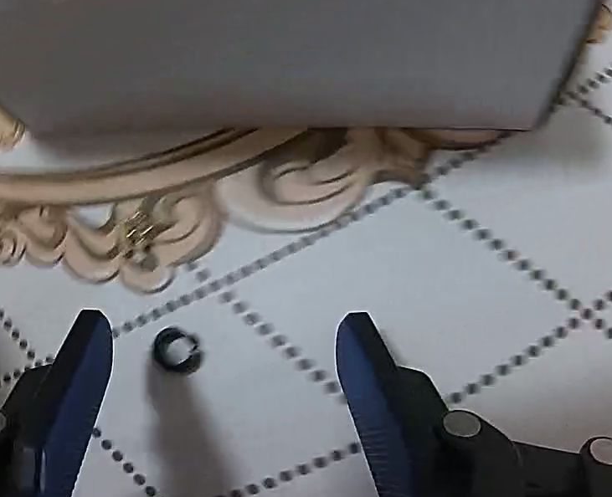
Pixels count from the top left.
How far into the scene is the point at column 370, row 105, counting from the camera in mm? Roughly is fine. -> 136 millimeters
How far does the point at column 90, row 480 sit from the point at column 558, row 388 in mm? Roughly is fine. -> 133 millimeters
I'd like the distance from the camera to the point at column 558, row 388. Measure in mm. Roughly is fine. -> 124 millimeters
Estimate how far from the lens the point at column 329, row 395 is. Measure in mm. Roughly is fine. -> 132 millimeters
